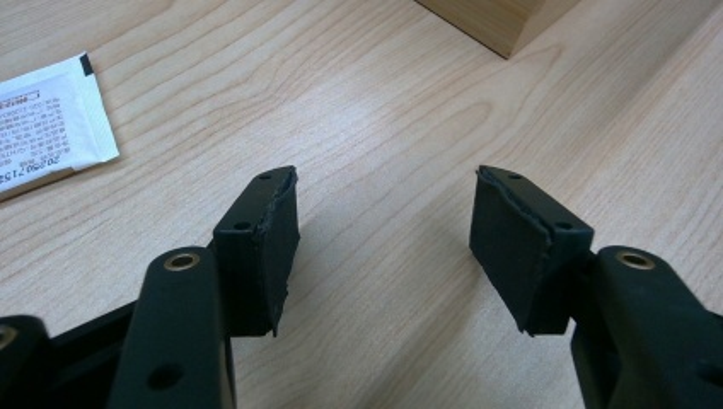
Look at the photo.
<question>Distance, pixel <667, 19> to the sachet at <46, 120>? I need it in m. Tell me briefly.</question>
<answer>From pixel <667, 19> to the sachet at <46, 120> it is 0.248 metres.</answer>
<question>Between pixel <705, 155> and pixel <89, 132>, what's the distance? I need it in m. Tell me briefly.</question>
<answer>Measured point to point, pixel <705, 155> and pixel <89, 132> are 0.208 metres apart.</answer>
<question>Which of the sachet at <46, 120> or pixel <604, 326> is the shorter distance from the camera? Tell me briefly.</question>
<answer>Comparing the sachet at <46, 120> with pixel <604, 326>, the nearer to the camera is pixel <604, 326>.</answer>
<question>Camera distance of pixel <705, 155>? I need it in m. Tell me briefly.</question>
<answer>Along the camera's viewing axis, pixel <705, 155> is 0.130 metres out.</answer>
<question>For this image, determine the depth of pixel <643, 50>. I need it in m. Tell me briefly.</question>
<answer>Looking through the camera, pixel <643, 50> is about 0.155 metres away.</answer>
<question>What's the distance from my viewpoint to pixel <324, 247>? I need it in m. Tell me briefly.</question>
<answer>In this image, the depth of pixel <324, 247> is roughly 0.107 metres.</answer>
